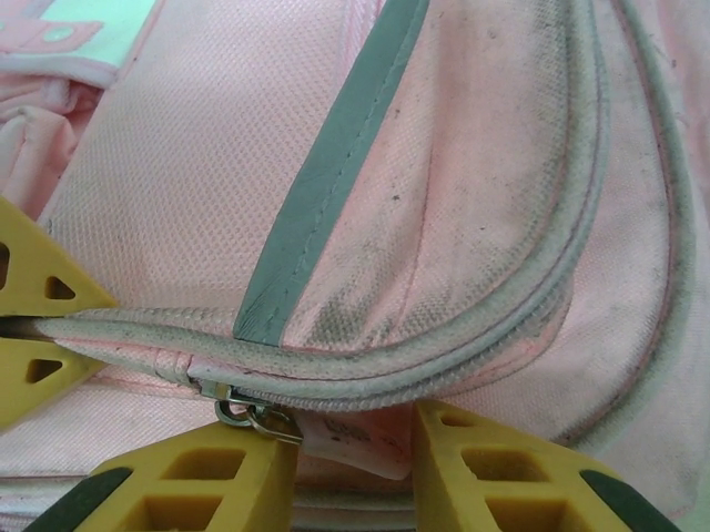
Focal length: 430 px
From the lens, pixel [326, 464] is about 3.8 inches away.
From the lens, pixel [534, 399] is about 4.0 inches away.
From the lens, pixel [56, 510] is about 2.2 inches away.
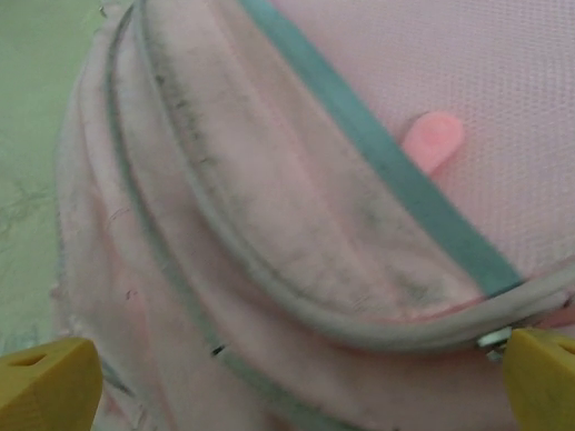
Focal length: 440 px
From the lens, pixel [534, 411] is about 3.3 inches away.
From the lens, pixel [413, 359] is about 4.2 inches away.
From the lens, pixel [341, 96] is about 4.8 inches away.
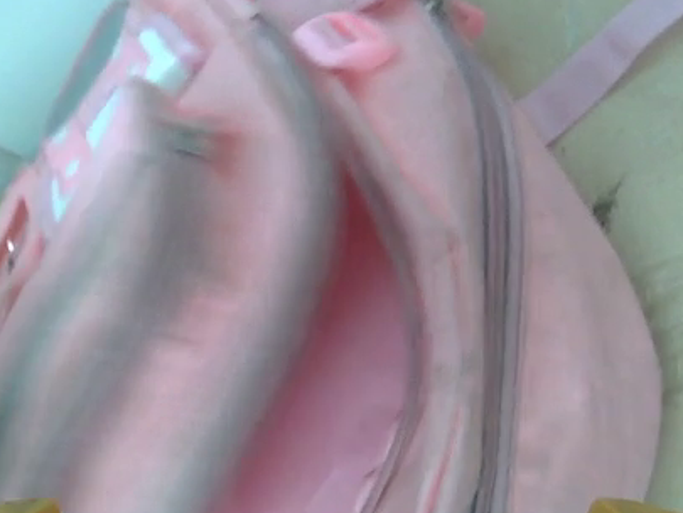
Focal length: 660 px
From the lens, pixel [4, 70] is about 22.3 inches away.
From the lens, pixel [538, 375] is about 8.4 inches away.
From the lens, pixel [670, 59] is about 11.4 inches away.
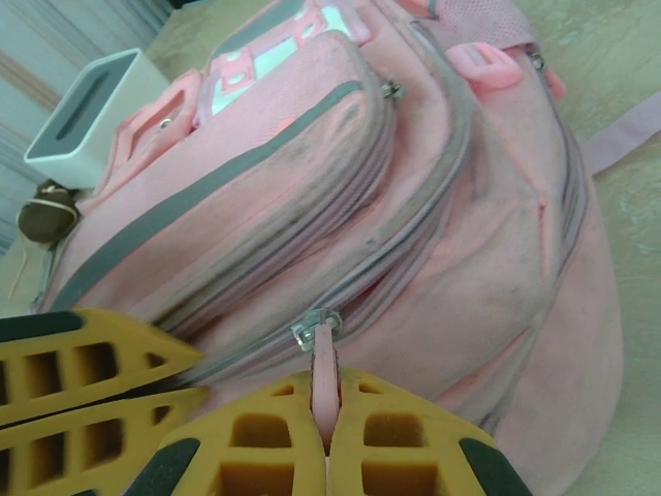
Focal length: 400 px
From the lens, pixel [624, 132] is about 10.1 inches away.
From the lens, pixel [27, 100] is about 22.1 inches away.
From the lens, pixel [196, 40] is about 24.0 inches away.
